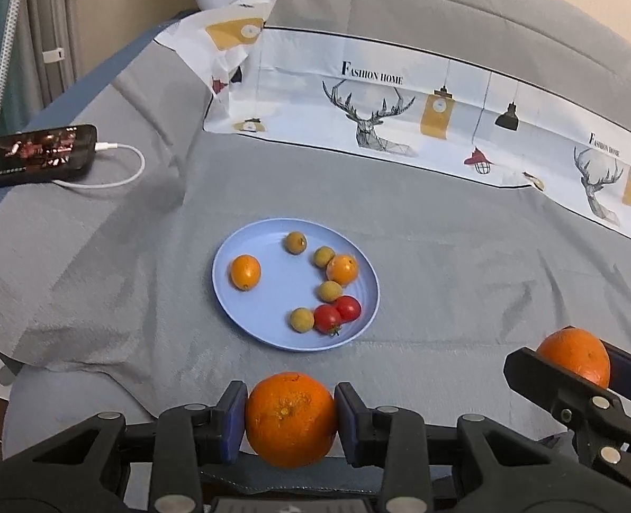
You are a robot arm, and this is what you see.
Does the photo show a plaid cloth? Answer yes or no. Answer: No
What depth would a depth sensor at the camera report for the point at (124, 0)? Reply in plain English. Answer: 75.9 cm from the camera.
Find the printed white cloth and give the pixel. Answer: (437, 117)
Give the pixel coordinates of the phone. Answer: (24, 156)
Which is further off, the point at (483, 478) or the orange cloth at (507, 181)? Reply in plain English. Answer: This image doesn't seem to have an orange cloth in it.
Camera distance of the blue plate? Reply in plain English. Answer: The blue plate sits about 42.5 cm away.
Is the point at (466, 352) farther from the camera than the point at (131, 341), or is it the other way around? Reply in plain English. Answer: My answer is the point at (466, 352).
